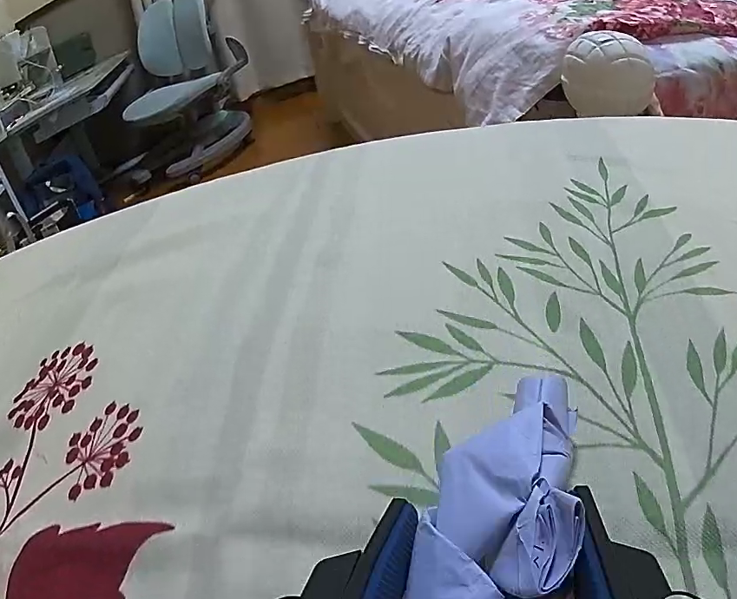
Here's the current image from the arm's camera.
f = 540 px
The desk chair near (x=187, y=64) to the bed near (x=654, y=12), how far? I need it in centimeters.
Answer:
~211.3cm.
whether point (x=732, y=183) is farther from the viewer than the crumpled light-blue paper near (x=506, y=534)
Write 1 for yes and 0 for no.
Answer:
1
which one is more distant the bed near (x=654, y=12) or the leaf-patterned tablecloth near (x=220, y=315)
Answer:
The bed.
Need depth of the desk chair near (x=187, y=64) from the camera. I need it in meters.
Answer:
~2.129m.
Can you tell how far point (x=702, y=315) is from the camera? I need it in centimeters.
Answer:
~15.7cm.
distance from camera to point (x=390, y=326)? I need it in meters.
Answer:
~0.188m.
